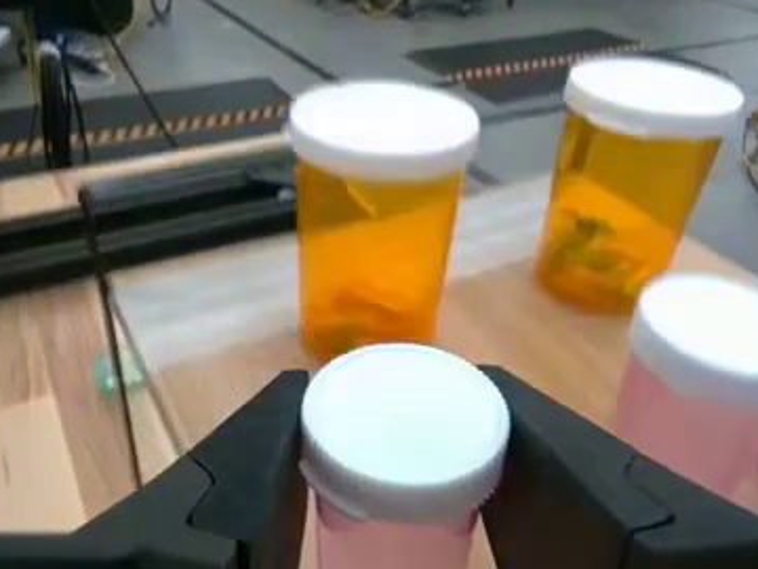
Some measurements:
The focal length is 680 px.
Which way could the white cap near (405,416) slide in the image and risk hitting the pink white-capped bottle near (727,348), right or left?
right
To push the white cap near (405,416) away from the pink white-capped bottle near (727,348), should I put my hand on the right or left side of the white cap near (405,416), as seen from the camera?
right
